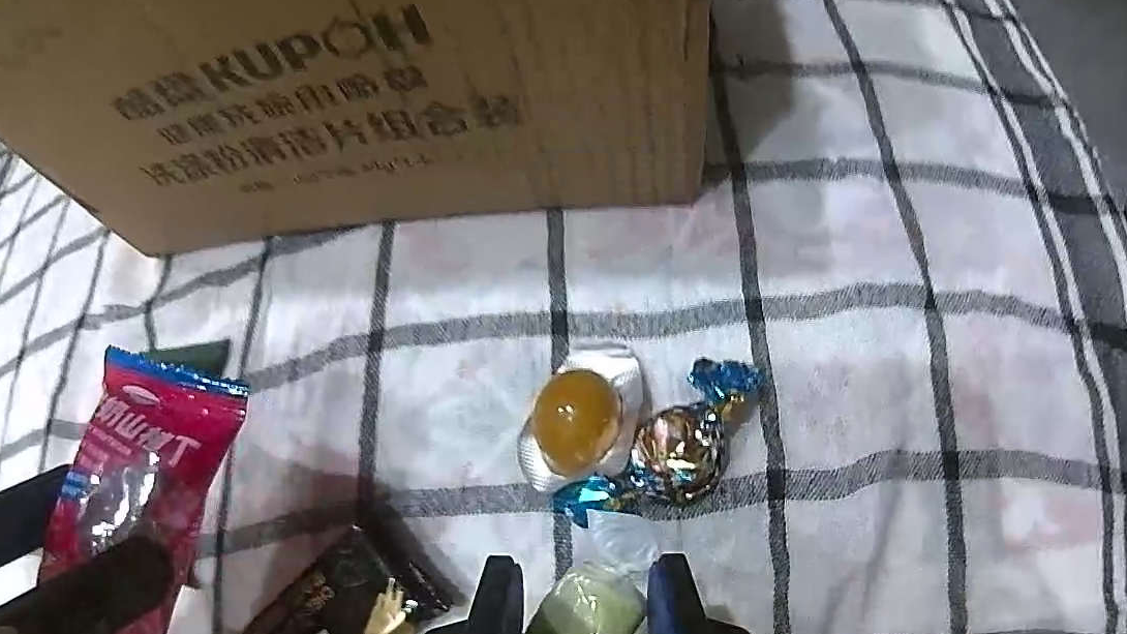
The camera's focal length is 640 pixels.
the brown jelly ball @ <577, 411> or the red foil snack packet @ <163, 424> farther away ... the brown jelly ball
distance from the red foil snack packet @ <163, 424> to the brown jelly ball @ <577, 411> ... 11 cm
